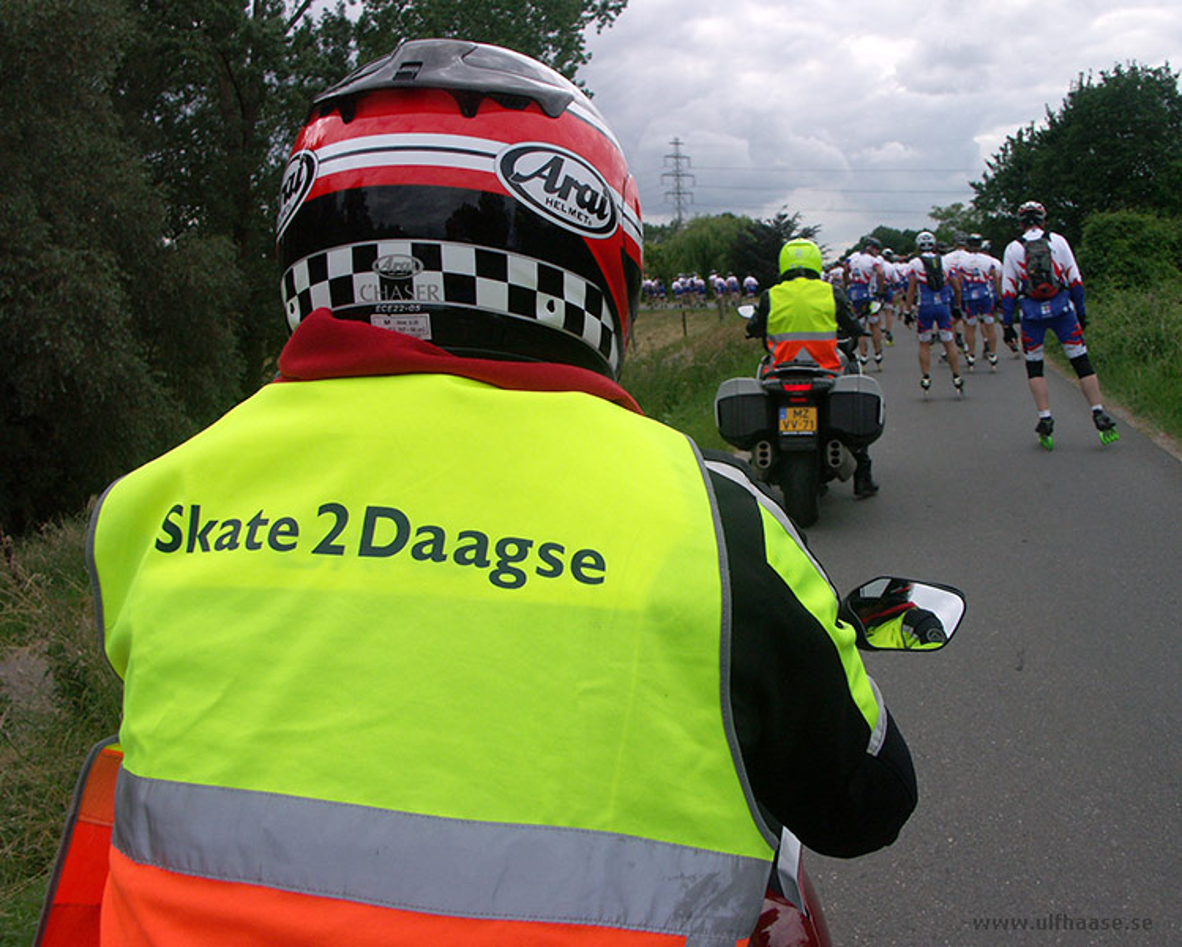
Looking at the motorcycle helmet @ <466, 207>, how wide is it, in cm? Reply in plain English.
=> Edge to edge, the motorcycle helmet @ <466, 207> spans 26.0 centimeters.
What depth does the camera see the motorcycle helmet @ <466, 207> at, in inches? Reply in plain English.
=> Along the camera's viewing axis, the motorcycle helmet @ <466, 207> is 42.5 inches out.
